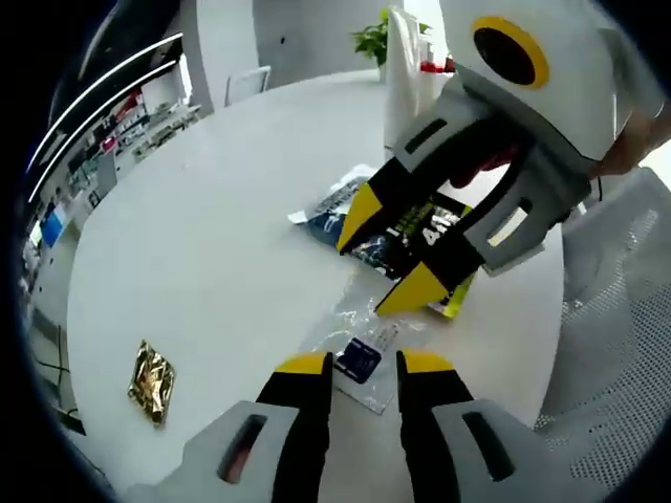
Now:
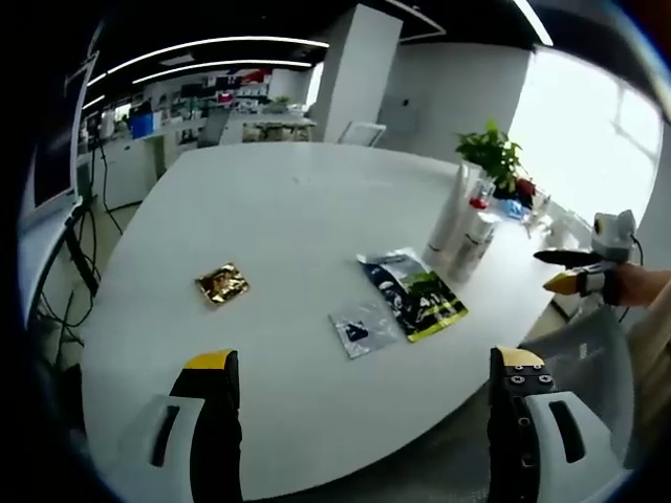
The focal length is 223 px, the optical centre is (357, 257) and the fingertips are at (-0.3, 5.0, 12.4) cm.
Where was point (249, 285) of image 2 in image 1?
[172, 366]
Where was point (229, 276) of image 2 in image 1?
[149, 364]
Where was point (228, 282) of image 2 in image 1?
[152, 375]
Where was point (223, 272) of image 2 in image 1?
[143, 362]
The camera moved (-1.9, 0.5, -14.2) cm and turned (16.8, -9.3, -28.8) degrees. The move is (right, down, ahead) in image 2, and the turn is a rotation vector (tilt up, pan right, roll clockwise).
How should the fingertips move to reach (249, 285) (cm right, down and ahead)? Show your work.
In image 1: (172, 366)
Lens distortion: too large to triangulate
Depth ≈ 26.1 cm
Right of the camera ≈ -13.9 cm
Down from the camera ≈ 3.7 cm
Offset = (right, down, depth) - fingertips = (-13.9, 3.7, 26.1) - (-0.3, 5.0, 12.4) = (-13.6, -1.3, 13.7) cm
If I closed now, would that point be between the fingertips? no
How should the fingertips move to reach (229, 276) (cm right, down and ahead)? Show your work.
In image 1: (149, 364)
Lens distortion: too large to triangulate
Depth ≈ 26.3 cm
Right of the camera ≈ -17.2 cm
Down from the camera ≈ 2.6 cm
Offset = (right, down, depth) - fingertips = (-17.2, 2.6, 26.3) - (-0.3, 5.0, 12.4) = (-16.9, -2.4, 13.9) cm
If I closed now, would that point be between the fingertips? no
